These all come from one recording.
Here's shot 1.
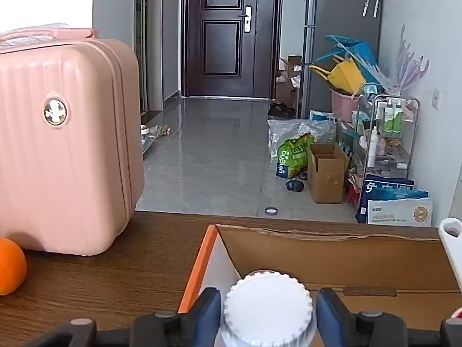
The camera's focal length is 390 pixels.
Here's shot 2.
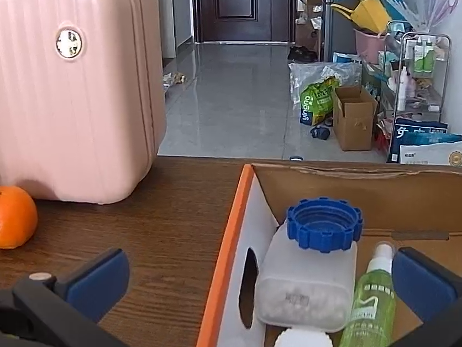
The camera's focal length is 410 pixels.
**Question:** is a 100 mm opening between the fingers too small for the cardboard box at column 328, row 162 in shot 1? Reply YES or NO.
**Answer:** YES

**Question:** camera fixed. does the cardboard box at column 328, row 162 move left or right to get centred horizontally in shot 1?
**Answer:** Left

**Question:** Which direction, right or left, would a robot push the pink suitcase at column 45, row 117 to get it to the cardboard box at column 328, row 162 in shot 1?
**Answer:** Right

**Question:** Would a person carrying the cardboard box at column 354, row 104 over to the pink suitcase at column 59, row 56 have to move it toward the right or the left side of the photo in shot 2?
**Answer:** Left

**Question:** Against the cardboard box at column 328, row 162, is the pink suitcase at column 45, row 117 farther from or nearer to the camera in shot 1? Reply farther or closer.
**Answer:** Closer

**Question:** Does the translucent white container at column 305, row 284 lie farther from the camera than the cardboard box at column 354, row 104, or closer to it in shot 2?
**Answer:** Closer

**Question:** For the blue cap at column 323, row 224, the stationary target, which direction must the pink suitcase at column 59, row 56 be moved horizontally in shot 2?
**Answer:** Right

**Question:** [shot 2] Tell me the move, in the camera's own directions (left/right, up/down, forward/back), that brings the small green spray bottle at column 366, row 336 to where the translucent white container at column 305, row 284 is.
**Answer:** Left 38 mm, up 31 mm and forward 19 mm

